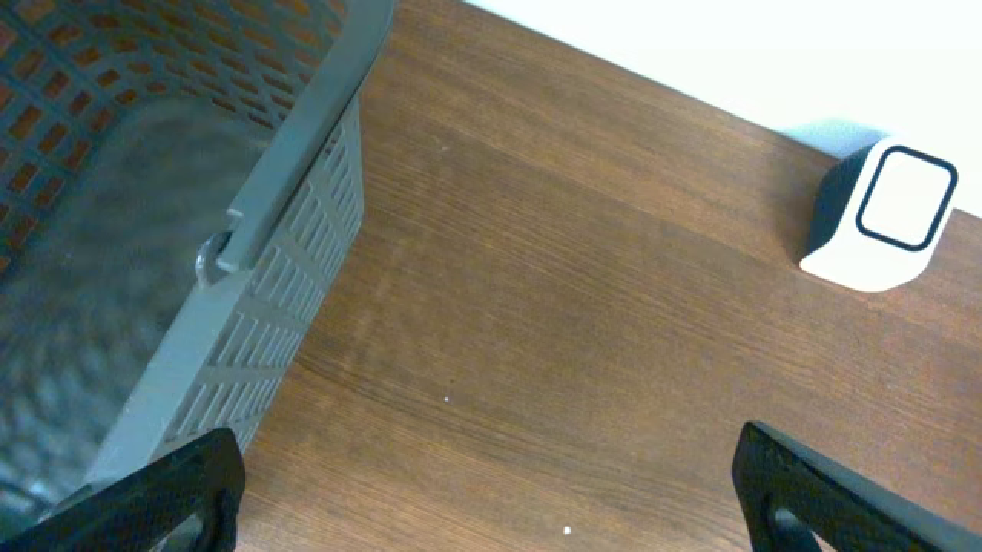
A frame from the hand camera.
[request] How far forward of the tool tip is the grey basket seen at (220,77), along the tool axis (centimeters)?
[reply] around 38.2 cm
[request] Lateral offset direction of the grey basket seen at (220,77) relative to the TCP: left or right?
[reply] left
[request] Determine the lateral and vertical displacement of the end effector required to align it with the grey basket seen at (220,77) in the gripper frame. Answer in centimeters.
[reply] 23.3 cm left / 4.0 cm up
